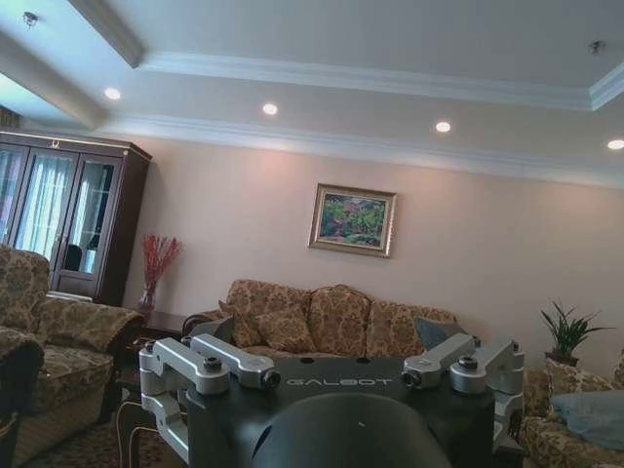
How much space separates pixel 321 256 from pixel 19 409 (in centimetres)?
259.4

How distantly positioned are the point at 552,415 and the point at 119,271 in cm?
365.0

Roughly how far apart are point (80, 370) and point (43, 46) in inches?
100.82

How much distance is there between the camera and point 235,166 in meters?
3.954

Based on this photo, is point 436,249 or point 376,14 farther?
point 436,249

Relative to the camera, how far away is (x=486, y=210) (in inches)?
145.02

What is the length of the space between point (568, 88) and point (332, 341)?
2644 millimetres

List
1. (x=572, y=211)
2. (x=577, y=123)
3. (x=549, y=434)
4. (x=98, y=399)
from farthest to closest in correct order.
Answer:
1. (x=572, y=211)
2. (x=577, y=123)
3. (x=98, y=399)
4. (x=549, y=434)

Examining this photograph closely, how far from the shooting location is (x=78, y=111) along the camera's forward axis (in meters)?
3.855

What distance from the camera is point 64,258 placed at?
357.5 centimetres

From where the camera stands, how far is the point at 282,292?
346.0cm

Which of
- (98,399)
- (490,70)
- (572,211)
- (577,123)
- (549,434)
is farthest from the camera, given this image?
(572,211)

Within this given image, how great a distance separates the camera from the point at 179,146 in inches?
158.75

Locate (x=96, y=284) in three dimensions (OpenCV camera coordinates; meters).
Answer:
(-1.934, 0.438, 3.478)

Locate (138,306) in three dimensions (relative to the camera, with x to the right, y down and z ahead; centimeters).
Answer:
(-159.2, 66.4, 360.0)

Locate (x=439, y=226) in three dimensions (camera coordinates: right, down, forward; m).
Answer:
(1.281, -0.096, 3.701)

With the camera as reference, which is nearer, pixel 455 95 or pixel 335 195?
pixel 455 95

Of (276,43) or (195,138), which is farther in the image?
(195,138)

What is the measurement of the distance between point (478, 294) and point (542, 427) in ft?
5.542

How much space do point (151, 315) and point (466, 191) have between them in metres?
3.210

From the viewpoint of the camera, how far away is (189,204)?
3.938 meters

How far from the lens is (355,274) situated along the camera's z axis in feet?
12.164

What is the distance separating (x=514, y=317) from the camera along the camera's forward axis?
3532mm
